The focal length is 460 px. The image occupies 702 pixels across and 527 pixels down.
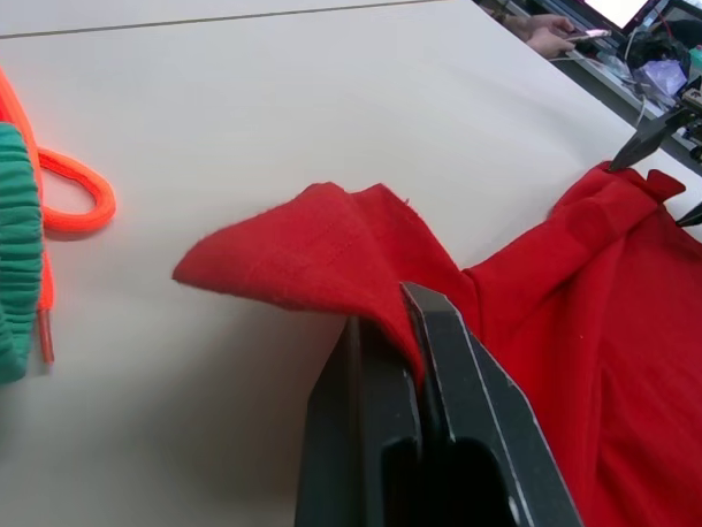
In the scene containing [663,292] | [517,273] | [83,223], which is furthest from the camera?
[663,292]

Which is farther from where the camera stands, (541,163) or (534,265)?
(541,163)

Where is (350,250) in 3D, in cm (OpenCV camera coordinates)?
(0.0, -0.3, 9.7)

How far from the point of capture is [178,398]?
95 mm

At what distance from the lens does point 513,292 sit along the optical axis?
6.01 inches

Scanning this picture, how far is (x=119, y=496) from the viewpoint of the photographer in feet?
0.260

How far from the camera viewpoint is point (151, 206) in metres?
0.121

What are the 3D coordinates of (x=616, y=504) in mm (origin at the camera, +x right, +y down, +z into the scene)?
(77, 70, 131)

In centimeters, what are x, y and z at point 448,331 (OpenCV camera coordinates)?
(1.5, 1.0, 6.9)

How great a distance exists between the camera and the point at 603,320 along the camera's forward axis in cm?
18.3

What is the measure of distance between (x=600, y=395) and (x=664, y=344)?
0.218 feet

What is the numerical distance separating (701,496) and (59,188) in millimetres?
204

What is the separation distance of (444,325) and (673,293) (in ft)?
0.720

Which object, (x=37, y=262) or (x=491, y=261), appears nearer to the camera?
(x=37, y=262)

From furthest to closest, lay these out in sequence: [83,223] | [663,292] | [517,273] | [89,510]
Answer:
[663,292]
[517,273]
[83,223]
[89,510]

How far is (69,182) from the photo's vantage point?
0.115 metres

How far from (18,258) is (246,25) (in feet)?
0.555

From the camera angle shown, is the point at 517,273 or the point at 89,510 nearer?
the point at 89,510

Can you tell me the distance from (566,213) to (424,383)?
0.603ft

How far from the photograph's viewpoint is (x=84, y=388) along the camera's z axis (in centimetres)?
8.8

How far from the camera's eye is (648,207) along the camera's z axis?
26.8 centimetres

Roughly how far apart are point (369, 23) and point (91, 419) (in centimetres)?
27.9

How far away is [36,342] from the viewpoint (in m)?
0.089
